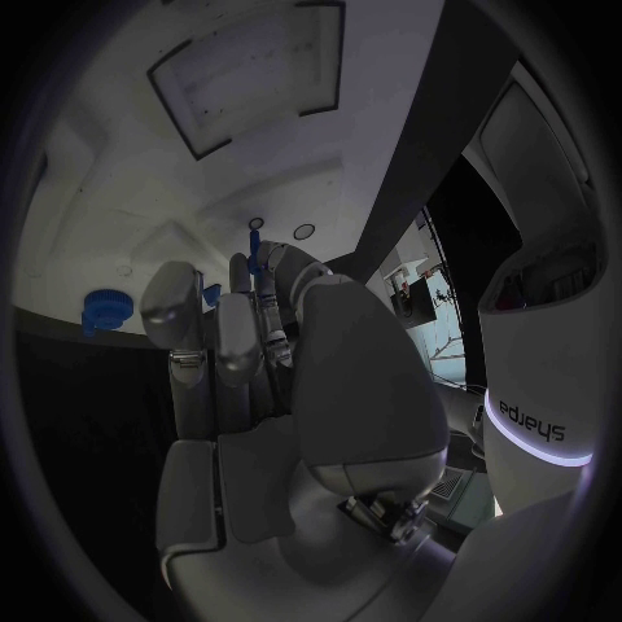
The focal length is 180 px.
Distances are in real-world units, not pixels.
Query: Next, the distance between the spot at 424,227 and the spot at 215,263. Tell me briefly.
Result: About 2855 millimetres apart.
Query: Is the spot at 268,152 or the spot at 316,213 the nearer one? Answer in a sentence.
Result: That's the spot at 268,152.
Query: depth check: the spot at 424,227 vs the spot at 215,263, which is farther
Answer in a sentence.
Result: The spot at 424,227 is further away.
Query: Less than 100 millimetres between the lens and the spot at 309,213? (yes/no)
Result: No.
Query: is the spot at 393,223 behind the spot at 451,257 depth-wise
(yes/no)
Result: No.
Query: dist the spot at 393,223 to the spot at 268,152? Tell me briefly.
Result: About 211 millimetres.
